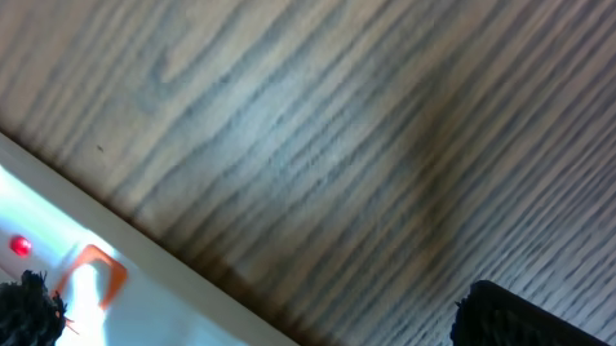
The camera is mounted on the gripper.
Q1. Now find how far pixel column 323, row 267 is from pixel column 306, row 131. Report lengths in centimeters.
A1. roughly 4.2 cm

Q2. Compute the depth of pixel column 327, row 105 in camera coordinates. Report lengths in centimeters.
A2. It's roughly 12.4 cm from the lens.

Q3. what is distance of pixel column 570, row 17 to the camera
Report lengths in centimeters.
A3. Pixel column 570, row 17 sits about 11.5 cm away.

Q4. distance camera pixel column 306, row 131
Report lengths in centimeters.
A4. Maybe 12.6 cm.

Q5. please estimate depth for pixel column 101, row 4
Report lengths in centimeters.
A5. Roughly 12.9 cm from the viewpoint.

Q6. What's the camera depth reading for pixel column 43, row 43? Report lengths in centimeters.
A6. It's about 13.3 cm away.

Q7. please estimate depth for pixel column 75, row 282
Report lengths in centimeters.
A7. I'd estimate 11.3 cm.

Q8. Say whether pixel column 323, row 267 is located less than 8 cm from the camera that shot this. (Y/N)
A8. N

